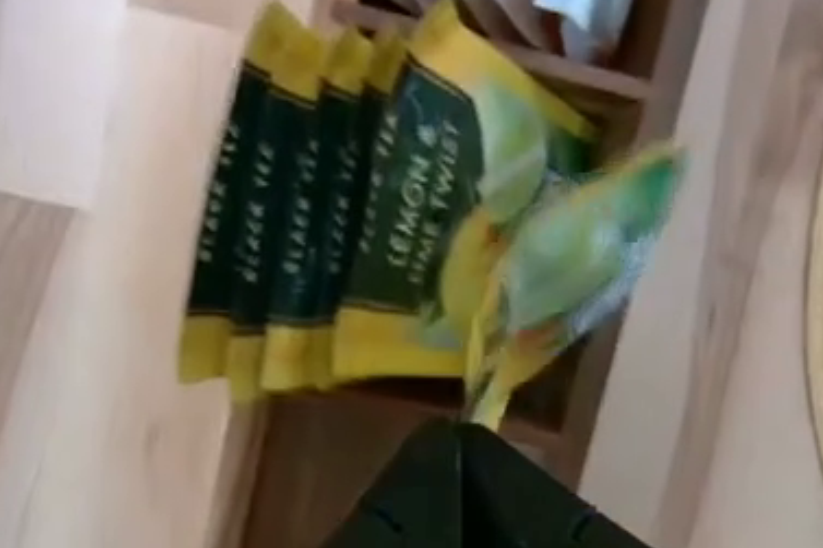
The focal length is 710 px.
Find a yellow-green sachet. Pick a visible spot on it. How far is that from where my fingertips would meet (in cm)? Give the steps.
Where the fingertips would meet: at (464, 451), depth ≈ 11.0 cm
Yellow-green sachet: at (206, 330), depth ≈ 12.7 cm
Forward = object depth - fingertip depth = 12.7 - 11.0 = 1.7 cm
Right of the fingertips ≈ -4.5 cm
Down from the fingertips ≈ -1.8 cm
Total distance = sqrt(forward^2 + right^2 + down^2) = sqrt(1.7^2 + (-4.5)^2 + (-1.8)^2) = 5.1 cm
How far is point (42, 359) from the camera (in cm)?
19.6
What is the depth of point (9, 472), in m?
0.20
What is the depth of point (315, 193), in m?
0.13
